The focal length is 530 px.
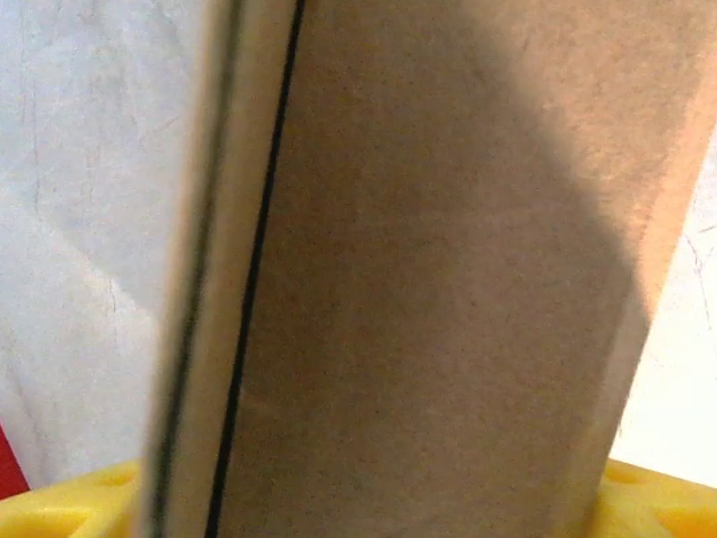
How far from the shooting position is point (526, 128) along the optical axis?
63mm

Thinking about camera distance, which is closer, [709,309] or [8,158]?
[709,309]

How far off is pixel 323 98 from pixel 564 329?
41 mm

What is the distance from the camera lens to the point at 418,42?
6.2 cm

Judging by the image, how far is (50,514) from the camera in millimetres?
70

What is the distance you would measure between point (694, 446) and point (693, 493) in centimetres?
16.4

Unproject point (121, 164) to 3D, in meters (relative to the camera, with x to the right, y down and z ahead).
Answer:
(-0.113, -0.050, 0.252)

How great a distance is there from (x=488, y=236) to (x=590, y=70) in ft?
0.07

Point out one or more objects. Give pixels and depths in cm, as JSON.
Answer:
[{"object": "cardboard", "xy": [450, 293], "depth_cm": 6.6}]

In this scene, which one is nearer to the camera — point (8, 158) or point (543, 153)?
point (543, 153)

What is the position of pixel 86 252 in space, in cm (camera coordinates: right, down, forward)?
(-13.5, -0.8, 26.1)

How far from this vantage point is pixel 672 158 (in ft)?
0.20

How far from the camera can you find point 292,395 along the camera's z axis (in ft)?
0.23

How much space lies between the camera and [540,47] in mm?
62

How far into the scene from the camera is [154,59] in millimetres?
244

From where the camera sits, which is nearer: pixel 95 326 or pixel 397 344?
pixel 397 344

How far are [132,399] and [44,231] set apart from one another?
96mm

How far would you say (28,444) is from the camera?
0.918 ft
